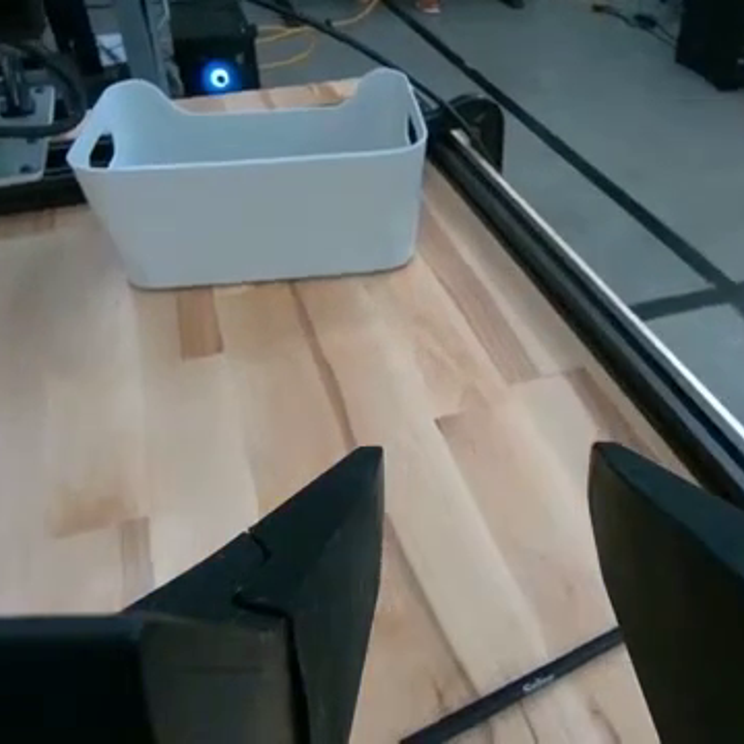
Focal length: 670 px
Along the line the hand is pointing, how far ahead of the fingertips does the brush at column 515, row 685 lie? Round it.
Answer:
Something like 8 centimetres.
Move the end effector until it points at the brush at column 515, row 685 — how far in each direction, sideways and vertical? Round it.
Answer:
The offset is 2 centimetres to the right and 13 centimetres down.
